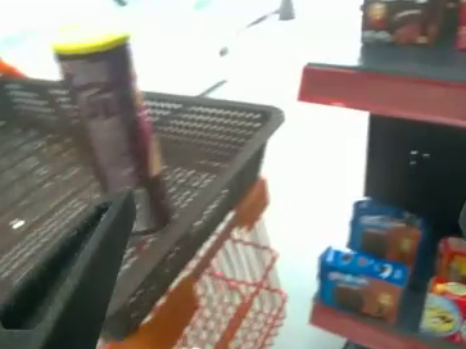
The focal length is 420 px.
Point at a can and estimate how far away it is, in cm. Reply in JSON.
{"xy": [94, 58], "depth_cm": 29.3}
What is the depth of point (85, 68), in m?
0.30
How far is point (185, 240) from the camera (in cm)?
33.6
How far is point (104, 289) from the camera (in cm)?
10.5
